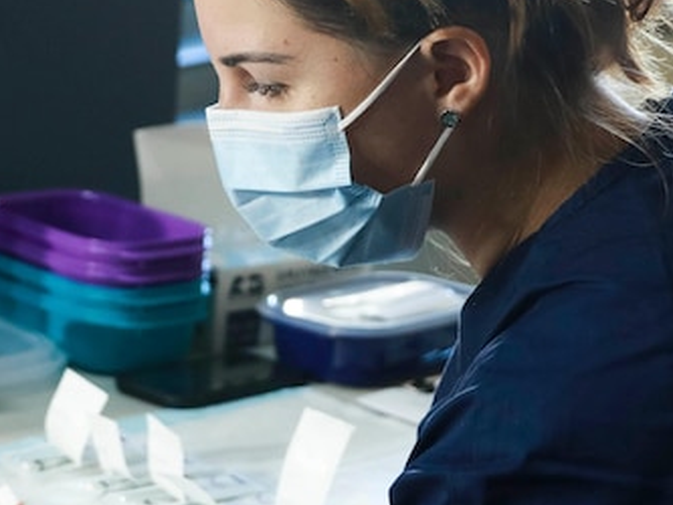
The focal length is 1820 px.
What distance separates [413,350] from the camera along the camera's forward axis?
176 centimetres

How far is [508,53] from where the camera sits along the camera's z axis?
4.01 ft

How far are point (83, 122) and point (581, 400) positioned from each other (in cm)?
115

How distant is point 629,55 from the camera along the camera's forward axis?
4.25 feet

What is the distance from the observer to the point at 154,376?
170 centimetres

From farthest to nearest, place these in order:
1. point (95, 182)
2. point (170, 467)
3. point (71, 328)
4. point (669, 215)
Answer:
point (95, 182), point (71, 328), point (170, 467), point (669, 215)

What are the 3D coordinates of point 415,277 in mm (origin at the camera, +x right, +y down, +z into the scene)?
(81, 26, 1897)

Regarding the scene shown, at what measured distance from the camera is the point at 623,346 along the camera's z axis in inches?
41.3

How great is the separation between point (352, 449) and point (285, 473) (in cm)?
16

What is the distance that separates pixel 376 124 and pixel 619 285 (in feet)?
0.89

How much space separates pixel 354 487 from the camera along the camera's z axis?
1477 mm

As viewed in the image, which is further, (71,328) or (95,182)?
(95,182)

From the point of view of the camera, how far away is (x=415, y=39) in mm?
1240

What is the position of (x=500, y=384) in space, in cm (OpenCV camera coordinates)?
(9, 8, 106)

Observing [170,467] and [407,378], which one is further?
[407,378]

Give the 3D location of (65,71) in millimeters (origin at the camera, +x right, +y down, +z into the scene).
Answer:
(-304, -203, 2036)

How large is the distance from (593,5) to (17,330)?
0.70m

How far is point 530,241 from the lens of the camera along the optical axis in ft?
3.81

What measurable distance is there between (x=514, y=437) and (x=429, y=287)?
2.70 feet

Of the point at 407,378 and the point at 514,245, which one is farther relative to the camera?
the point at 407,378

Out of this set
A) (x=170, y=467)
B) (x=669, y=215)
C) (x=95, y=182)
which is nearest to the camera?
(x=669, y=215)

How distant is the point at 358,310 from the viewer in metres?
1.76

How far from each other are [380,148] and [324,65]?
0.07 meters
